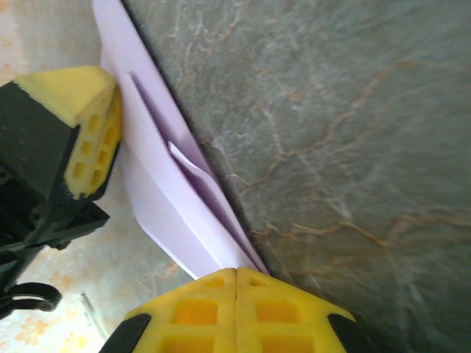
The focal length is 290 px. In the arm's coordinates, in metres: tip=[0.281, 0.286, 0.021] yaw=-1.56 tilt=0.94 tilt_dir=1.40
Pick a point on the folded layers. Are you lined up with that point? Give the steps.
Folded layers: pixel (158, 173)
Where the gripper would land if it went straight down: (248, 278)
Offset right in the image ≈ -0.062 m
Offset up in the image ≈ 0.022 m
Image right, in the arm's axes = (cos(yaw), sin(yaw)) = (cos(-1.56), sin(-1.56)) = (0.011, -1.000)
Image up, in the arm's axes = (-sin(yaw), cos(yaw)) = (1.000, 0.011)
Move = offset right × image right + offset up × image up = -0.062 × (0.011, -1.000) + 0.022 × (1.000, 0.011) = (0.021, 0.062) m
Goal = tip + move = (0.281, 0.286) + (0.021, 0.062) = (0.302, 0.348) m
Distance to move = √(0.021² + 0.062²) = 0.065 m
Lined up (within 0.02 m)? 0.065 ≥ 0.02, so no
